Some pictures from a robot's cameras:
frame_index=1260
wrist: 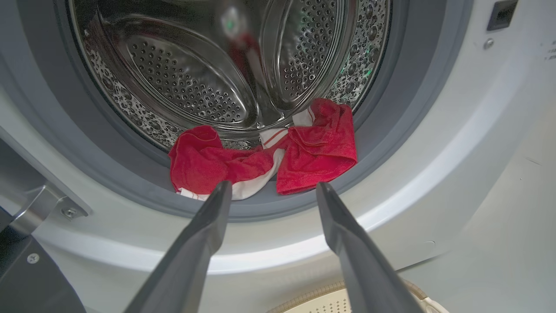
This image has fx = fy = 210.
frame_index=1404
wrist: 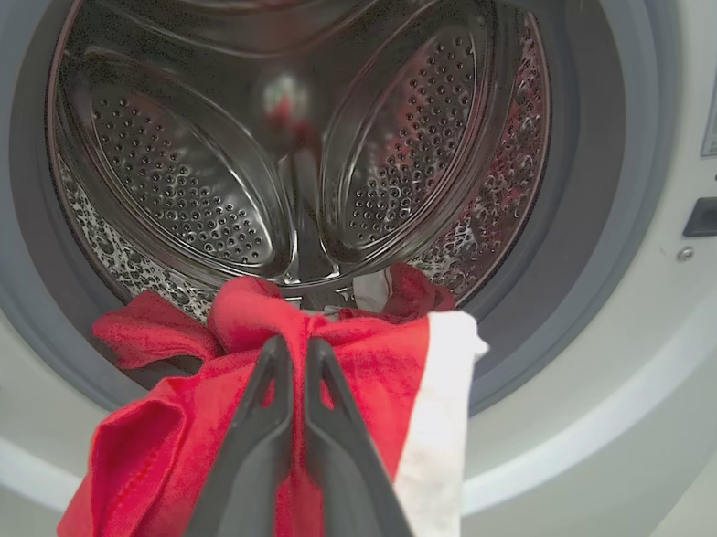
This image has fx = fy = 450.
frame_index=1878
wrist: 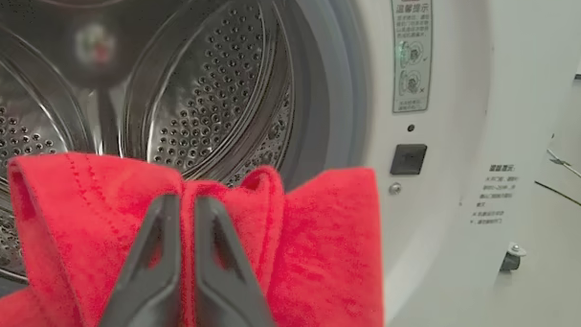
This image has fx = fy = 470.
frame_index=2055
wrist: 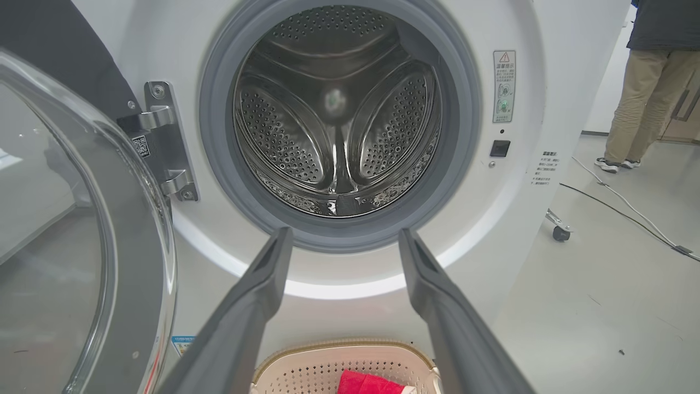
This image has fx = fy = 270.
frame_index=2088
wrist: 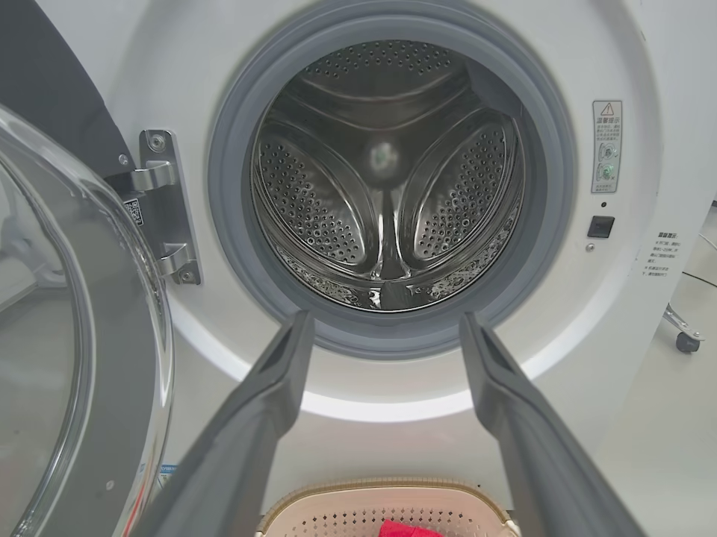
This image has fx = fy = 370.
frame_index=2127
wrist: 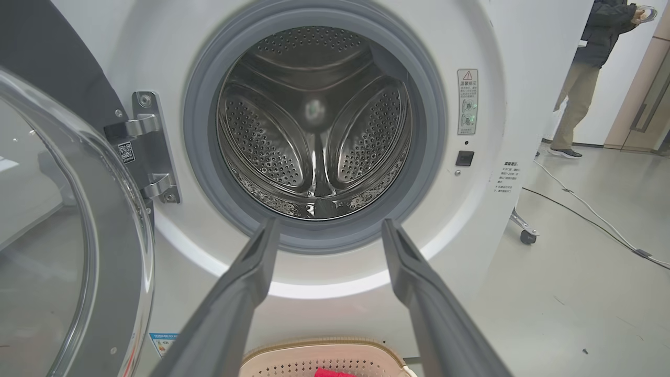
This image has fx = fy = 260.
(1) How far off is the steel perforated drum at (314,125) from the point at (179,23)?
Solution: Roughly 34.5 cm.
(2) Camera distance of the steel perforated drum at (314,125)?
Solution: Roughly 55.5 cm.
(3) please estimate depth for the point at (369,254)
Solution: Roughly 36.3 cm.
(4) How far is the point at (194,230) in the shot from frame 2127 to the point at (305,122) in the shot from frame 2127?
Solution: Roughly 31.9 cm.
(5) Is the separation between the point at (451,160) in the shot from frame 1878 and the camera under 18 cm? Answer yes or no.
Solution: No.
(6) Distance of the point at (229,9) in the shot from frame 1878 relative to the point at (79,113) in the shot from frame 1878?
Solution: Roughly 19.7 cm.
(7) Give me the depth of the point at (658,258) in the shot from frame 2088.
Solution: Roughly 28.3 cm.
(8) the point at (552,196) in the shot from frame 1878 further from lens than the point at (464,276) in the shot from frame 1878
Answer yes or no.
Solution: Yes.
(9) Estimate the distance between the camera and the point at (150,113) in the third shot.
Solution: Roughly 51.1 cm.
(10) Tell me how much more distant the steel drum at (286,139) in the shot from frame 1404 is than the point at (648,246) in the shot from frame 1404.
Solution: Roughly 21.7 cm.
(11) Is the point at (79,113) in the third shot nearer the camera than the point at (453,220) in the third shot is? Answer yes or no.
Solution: No.
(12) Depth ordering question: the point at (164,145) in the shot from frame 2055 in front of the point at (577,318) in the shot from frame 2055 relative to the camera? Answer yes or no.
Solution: Yes.
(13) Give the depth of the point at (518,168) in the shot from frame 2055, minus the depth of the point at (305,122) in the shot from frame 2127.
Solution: -24.6 cm.
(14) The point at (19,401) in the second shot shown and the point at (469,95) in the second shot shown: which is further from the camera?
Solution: The point at (469,95) in the second shot shown.
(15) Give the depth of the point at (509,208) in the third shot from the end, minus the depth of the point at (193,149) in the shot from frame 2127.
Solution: 4.2 cm.
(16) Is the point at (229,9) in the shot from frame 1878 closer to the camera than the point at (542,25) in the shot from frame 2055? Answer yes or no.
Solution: No.
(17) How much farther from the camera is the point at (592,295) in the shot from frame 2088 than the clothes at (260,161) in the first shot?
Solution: 6.4 cm.
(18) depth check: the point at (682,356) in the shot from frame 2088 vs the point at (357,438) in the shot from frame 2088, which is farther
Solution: The point at (682,356) in the shot from frame 2088.
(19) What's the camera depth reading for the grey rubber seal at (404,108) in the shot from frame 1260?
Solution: Roughly 17.7 cm.
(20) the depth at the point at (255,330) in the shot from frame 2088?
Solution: Roughly 34.9 cm.
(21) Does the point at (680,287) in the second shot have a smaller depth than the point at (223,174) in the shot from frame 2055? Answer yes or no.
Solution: Yes.
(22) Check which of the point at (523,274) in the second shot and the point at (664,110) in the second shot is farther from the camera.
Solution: The point at (523,274) in the second shot.
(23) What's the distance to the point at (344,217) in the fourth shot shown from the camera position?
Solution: Roughly 37.3 cm.
